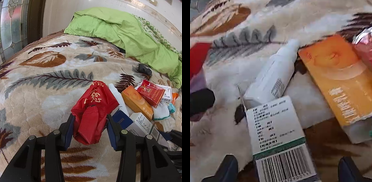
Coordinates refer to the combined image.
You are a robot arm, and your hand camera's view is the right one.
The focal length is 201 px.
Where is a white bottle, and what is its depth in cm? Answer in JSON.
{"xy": [274, 73], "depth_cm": 18.0}
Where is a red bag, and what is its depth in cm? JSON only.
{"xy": [190, 63], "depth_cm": 15.2}
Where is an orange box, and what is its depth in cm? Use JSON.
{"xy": [343, 80], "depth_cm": 15.4}
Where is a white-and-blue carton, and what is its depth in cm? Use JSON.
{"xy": [281, 142], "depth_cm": 11.5}
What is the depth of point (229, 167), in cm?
10.1
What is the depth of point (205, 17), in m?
0.433
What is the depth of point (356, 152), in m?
0.137
